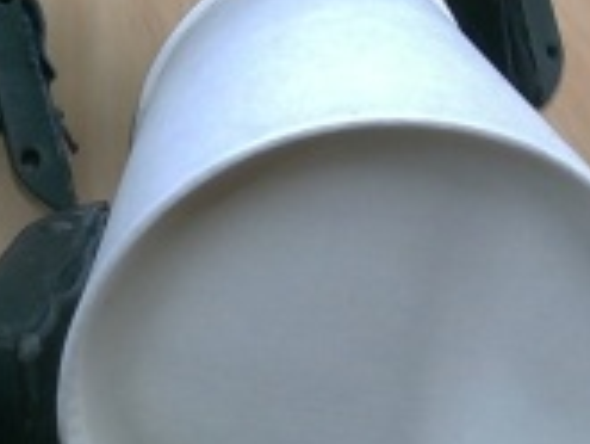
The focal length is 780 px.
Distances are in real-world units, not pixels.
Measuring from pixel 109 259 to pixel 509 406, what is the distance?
3.9 centimetres

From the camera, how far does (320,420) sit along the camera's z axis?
0.073 meters

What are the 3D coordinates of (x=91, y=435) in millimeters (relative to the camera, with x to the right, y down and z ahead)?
(-19, 20, 71)

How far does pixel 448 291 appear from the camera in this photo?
0.230ft

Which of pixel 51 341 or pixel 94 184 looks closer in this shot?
pixel 51 341

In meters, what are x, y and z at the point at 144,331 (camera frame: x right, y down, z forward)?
(-0.014, 0.010, 0.070)

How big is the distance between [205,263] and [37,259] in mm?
26

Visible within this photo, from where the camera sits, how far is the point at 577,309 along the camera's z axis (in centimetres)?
7.1

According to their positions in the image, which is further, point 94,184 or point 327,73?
point 94,184

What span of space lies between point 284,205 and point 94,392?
0.025 metres

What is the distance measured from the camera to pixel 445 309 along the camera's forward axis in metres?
0.070

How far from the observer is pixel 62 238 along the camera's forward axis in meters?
0.088

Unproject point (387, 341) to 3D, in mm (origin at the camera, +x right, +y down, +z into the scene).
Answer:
(8, 11, 71)

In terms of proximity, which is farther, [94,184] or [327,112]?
[94,184]

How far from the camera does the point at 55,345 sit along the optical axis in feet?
0.241

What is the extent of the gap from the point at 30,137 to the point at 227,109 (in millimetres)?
74

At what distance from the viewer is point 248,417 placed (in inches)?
2.84

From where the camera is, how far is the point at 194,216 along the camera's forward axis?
0.219 ft

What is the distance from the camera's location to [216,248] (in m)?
0.068

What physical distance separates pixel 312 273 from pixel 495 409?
0.022 meters
